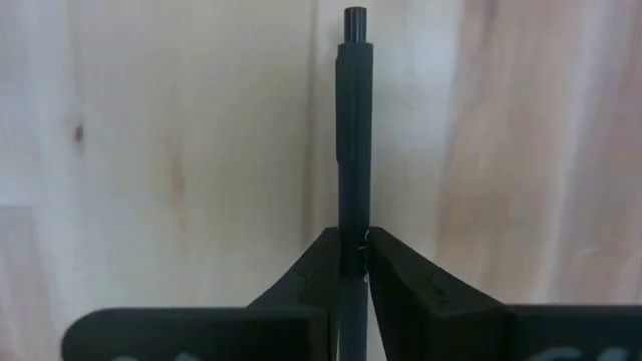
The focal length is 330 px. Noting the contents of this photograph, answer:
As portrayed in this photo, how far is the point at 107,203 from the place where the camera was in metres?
0.108

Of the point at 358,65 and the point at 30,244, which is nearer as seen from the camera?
the point at 358,65

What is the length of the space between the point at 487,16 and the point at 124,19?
0.110 meters

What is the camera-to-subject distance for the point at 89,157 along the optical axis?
10.5 centimetres

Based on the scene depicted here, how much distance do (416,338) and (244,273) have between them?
0.067 meters

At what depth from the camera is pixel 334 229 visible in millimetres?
104

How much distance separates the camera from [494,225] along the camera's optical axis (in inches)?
4.37

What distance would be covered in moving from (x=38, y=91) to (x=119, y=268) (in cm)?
6.2

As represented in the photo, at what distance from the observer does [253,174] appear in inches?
4.20

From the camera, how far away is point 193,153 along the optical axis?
0.105 meters

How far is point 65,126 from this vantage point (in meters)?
0.103

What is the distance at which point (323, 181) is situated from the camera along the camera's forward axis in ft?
0.352

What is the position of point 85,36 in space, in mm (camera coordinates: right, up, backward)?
(-72, 44, -98)

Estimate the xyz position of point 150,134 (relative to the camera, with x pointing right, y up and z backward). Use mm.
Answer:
(-55, 15, -104)

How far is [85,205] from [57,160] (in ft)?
0.054

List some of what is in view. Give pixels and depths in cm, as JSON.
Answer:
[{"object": "black pen", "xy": [353, 130], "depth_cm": 9.5}]
